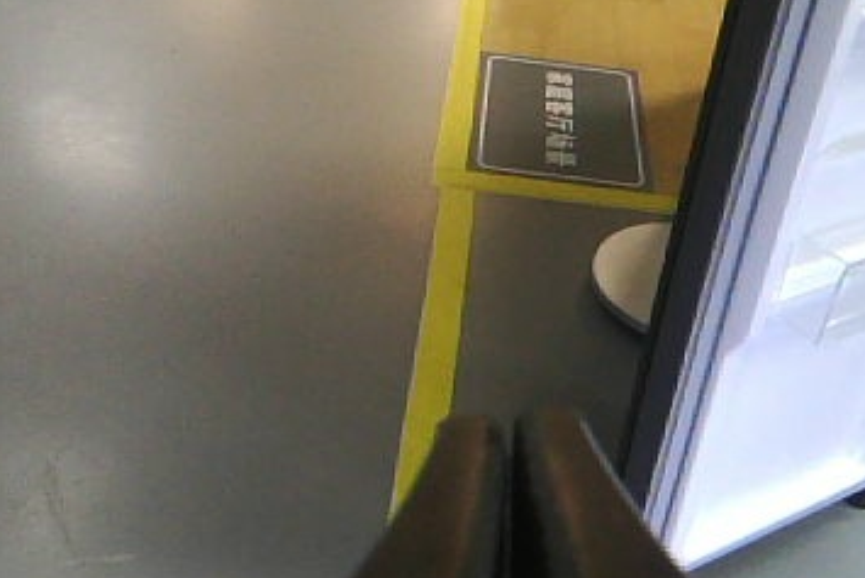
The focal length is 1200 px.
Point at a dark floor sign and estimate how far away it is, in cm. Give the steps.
Position in the image: (564, 123)
Opposite edges: (478, 111), (638, 129)
Apparent size = √((638 − 478)² + (129 − 111)²) = 161 px
Actual size ≈ 28.4 cm
Distance = focal length × actual size / apparent size = 1200 × 28.4 / 161 = 211.7 cm
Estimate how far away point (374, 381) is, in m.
1.48
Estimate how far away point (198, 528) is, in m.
1.26
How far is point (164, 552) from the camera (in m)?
1.24
